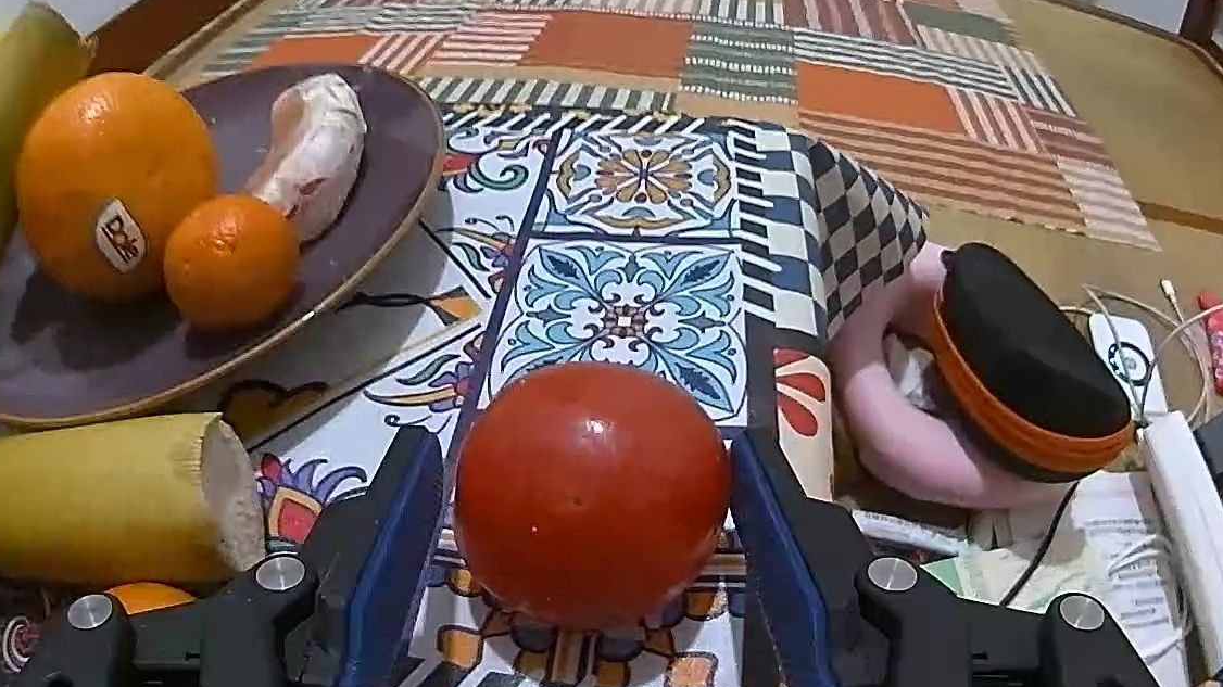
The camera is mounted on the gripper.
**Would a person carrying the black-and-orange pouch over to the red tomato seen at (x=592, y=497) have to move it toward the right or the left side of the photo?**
left

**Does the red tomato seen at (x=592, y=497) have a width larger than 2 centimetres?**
yes

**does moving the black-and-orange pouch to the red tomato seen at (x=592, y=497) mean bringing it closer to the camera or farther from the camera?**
closer

